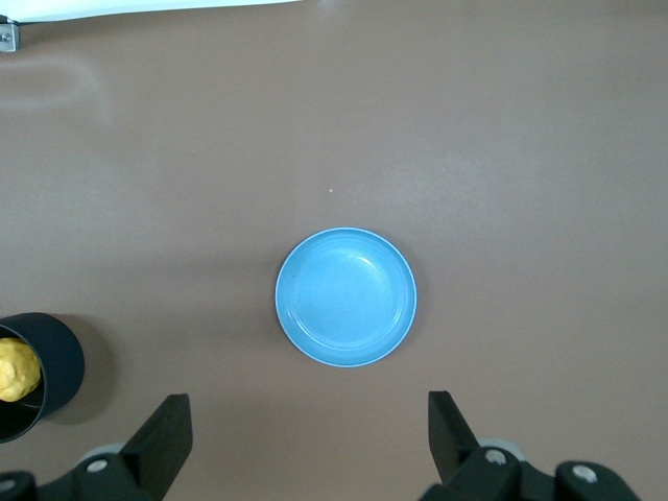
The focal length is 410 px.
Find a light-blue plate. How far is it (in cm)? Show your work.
Location: (347, 296)
Edge pixels: (275, 297), (416, 297)
Span in the image = 416 - 275 = 141 px
True span ≈ 20.0 cm
Depth = focal length · true span / span in the image = 410 · 20.0 / 141 = 58.2 cm
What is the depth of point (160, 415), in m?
0.13
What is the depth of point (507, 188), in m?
0.57
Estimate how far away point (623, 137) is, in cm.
55.0
